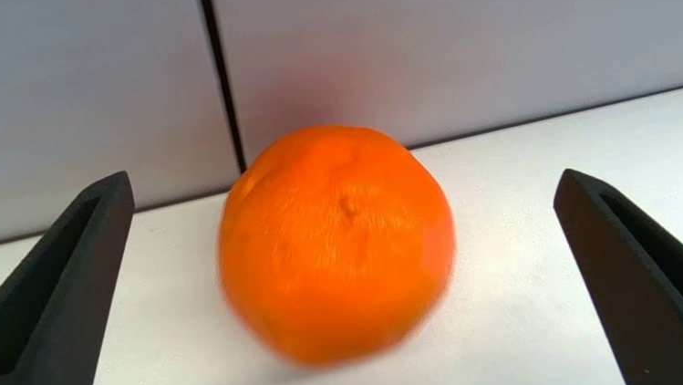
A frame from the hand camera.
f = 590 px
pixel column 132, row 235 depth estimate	231 mm
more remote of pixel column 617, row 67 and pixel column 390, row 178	pixel column 617, row 67
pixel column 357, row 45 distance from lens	175 mm
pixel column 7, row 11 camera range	124 mm
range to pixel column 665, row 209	253 mm
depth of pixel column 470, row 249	240 mm
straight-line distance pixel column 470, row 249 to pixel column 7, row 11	181 mm
